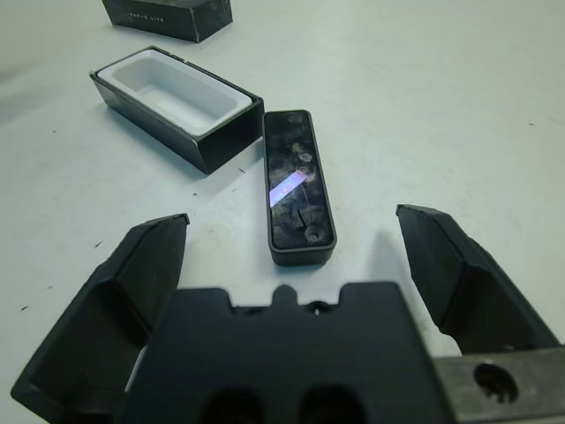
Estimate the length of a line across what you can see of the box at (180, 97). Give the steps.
Actual size: about 5.2 cm
Opposite edges: (153, 136), (201, 68)
Size in the image = sqrt((201 - 153)^2 + (136 - 68)^2) = 83 px
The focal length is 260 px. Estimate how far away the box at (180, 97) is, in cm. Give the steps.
Distance from the camera = focal length * actual size / size in the image = 260 * 5.2 / 83 = 16.3 cm
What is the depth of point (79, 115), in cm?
17.3
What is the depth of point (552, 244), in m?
0.120
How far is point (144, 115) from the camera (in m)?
0.145
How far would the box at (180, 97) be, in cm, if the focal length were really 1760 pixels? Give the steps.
Distance from the camera = focal length * actual size / size in the image = 1760 * 5.2 / 83 = 110.3 cm
